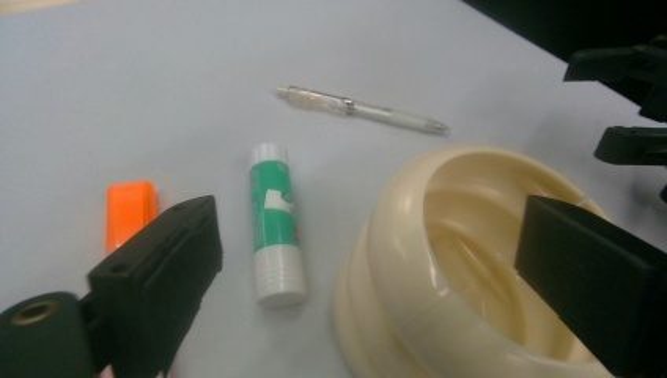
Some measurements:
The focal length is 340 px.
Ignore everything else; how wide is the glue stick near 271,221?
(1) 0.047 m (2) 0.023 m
2

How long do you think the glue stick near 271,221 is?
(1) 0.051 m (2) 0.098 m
2

